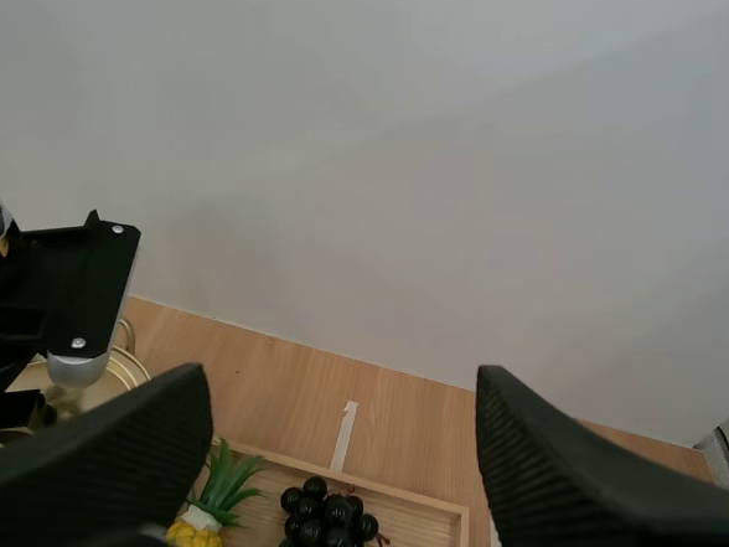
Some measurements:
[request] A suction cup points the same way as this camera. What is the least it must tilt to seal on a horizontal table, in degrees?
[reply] 48
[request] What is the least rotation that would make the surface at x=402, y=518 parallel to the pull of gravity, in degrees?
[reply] 88
